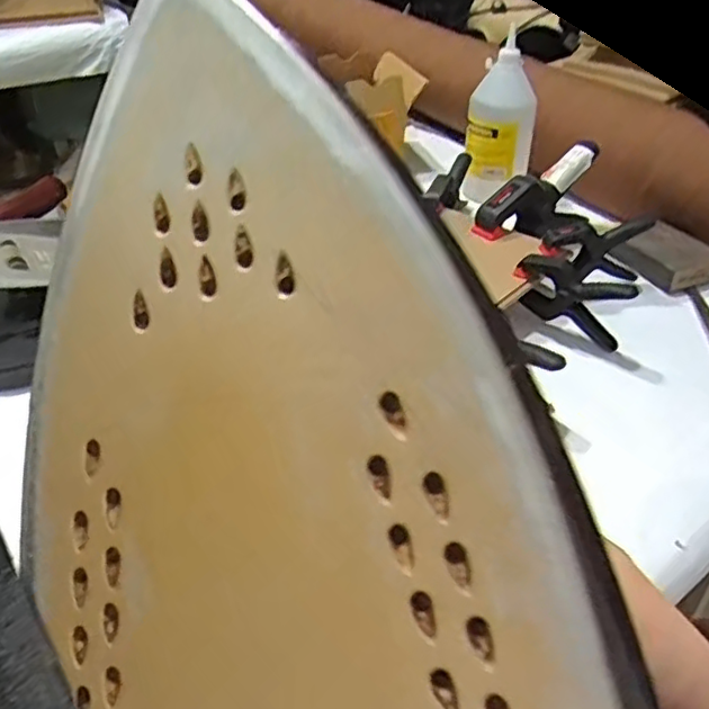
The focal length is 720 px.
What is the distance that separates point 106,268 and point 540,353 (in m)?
0.46

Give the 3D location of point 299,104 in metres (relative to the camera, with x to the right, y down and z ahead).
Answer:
(-0.009, -0.039, 0.112)

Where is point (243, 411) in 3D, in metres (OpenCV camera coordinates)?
(-0.018, 0.009, 0.115)

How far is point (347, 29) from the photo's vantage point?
1202 mm

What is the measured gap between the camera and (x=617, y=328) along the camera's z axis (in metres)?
0.74

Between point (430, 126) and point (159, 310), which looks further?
point (430, 126)

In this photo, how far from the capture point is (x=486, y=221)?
723 mm

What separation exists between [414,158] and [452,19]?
46.1cm

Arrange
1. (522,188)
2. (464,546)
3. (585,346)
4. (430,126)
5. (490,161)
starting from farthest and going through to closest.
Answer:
(430,126) > (490,161) > (522,188) > (585,346) > (464,546)

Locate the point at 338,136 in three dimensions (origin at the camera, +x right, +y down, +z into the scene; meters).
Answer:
(-0.002, -0.033, 0.109)

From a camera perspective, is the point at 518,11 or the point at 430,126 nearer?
the point at 430,126

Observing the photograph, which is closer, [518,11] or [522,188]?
[522,188]

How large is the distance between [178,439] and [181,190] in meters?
0.04

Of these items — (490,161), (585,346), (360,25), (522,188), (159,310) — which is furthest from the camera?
(360,25)

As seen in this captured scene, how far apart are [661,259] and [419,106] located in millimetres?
498

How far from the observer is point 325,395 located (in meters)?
0.11

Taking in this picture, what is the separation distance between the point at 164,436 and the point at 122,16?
5.918 ft

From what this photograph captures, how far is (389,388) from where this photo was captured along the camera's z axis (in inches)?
4.16

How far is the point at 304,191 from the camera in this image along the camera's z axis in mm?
112

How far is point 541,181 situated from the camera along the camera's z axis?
755mm

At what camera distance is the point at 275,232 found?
11.4 centimetres

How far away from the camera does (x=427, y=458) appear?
0.10 metres
